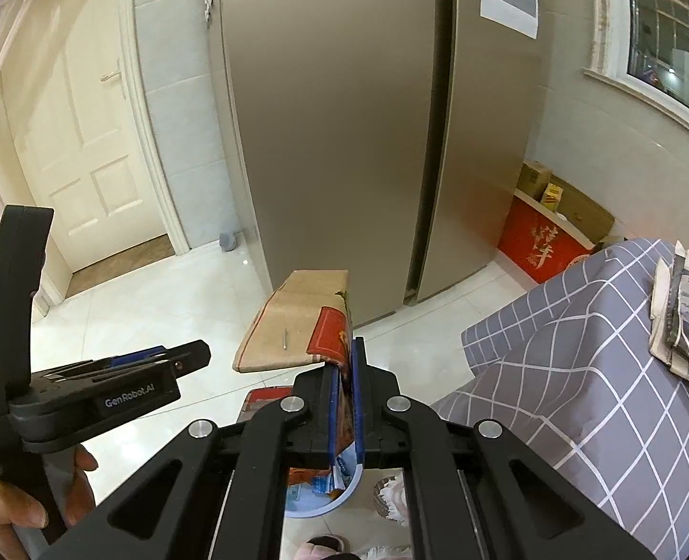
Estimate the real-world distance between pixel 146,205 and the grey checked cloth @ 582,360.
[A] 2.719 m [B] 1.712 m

[B] 1.712 m

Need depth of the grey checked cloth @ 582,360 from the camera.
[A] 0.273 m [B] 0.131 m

[B] 0.131 m

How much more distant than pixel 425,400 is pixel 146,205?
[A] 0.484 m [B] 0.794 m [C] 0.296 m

[A] 0.484 m

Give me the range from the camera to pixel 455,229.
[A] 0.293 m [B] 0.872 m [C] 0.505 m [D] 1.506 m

[B] 0.872 m

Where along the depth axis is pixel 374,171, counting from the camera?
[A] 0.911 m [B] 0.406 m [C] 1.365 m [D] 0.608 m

[D] 0.608 m

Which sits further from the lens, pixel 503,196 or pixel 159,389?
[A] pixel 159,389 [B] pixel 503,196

[B] pixel 503,196

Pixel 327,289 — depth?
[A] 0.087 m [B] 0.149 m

[B] 0.149 m

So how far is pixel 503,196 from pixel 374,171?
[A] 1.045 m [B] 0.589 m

[B] 0.589 m

